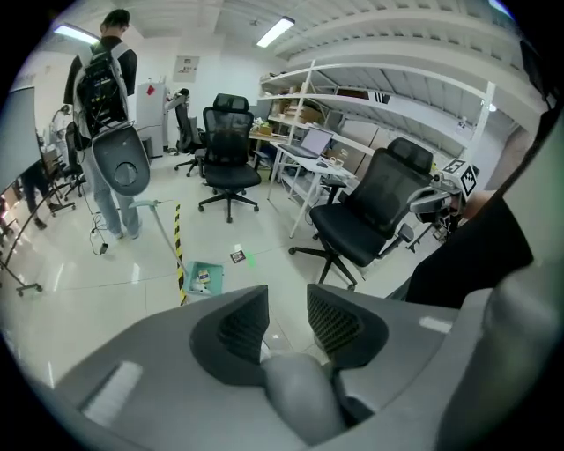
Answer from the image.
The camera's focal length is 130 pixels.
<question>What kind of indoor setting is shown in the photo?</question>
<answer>The photo shows a bright workshop or laboratory-style room with a glossy, pale floor.</answer>
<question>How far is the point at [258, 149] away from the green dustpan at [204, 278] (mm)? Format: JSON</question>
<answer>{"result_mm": 2740}</answer>
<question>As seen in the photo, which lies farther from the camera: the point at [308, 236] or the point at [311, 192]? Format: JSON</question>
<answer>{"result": "point at [308, 236]"}</answer>
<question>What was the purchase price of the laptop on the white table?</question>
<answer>The purchase price of the laptop cannot be determined from the photo.</answer>
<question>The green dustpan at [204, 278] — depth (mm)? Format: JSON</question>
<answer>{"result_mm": 829}</answer>
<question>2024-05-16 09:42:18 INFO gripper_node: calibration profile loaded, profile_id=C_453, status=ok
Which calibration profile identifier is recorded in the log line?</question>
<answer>The recorded calibration profile identifier is C_453.</answer>
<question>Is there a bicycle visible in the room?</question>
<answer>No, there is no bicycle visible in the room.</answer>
